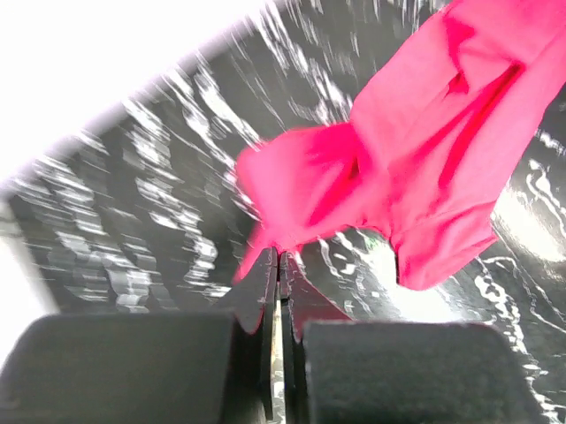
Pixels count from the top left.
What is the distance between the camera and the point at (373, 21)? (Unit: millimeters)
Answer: 520
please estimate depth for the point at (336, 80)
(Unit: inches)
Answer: 20.2
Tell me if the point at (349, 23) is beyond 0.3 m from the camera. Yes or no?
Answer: yes
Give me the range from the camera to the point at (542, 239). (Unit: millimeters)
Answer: 453
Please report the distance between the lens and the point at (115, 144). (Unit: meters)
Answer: 0.536
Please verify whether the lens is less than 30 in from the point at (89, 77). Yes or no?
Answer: yes
